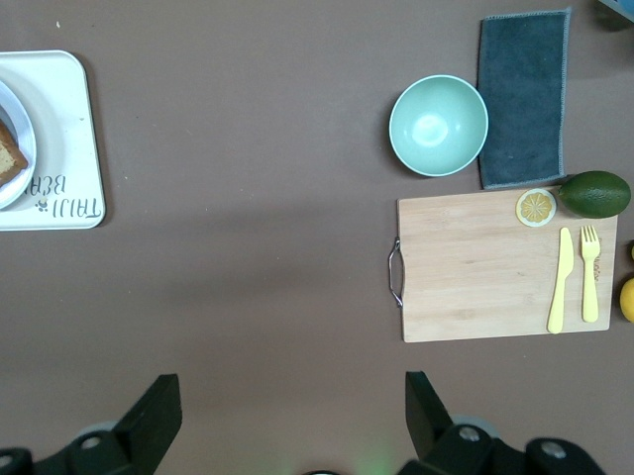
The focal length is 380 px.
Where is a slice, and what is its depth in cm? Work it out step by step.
Pixel: (536, 207)
Edge pixels: (516, 208), (556, 208)
Size in pixels = 556 - 516 = 40 px
Actual size ≈ 5.9 cm
Distance from the camera = focal length × actual size / size in pixels = 380 × 5.9 / 40 = 56.0 cm
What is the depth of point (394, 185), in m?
0.584
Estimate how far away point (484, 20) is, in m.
0.528
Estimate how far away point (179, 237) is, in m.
0.613
